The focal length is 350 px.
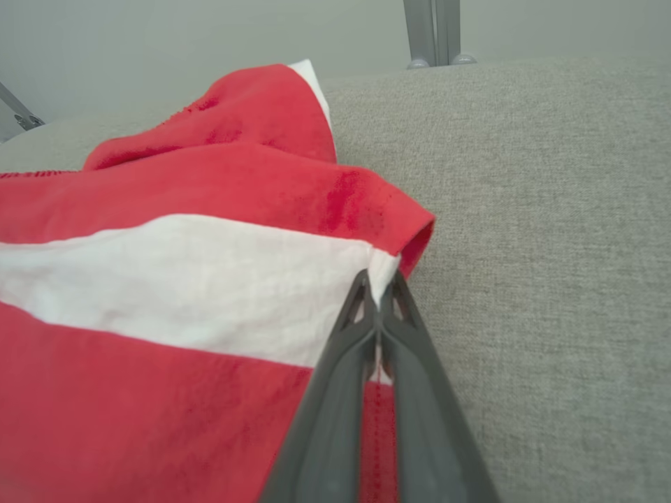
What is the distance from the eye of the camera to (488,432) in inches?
3.81

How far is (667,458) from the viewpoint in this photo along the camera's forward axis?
0.080 meters

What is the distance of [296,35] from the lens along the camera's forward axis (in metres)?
0.543

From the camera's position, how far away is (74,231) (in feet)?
0.431

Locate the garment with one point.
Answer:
[150, 279]

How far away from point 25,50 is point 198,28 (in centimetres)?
44.9

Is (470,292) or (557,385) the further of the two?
(470,292)

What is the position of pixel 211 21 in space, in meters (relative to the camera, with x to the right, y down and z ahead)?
(-0.200, -0.374, 0.567)

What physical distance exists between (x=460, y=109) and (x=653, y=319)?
14.8 cm

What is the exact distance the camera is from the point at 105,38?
25.76 inches

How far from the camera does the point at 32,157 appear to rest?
0.354 m

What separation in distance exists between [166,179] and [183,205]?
1.3 centimetres

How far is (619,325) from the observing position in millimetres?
102

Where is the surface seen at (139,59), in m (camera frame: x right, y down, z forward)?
(-0.371, -0.365, 0.674)

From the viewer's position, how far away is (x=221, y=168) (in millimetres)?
118

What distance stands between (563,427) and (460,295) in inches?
2.00

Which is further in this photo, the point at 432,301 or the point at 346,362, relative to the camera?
the point at 432,301
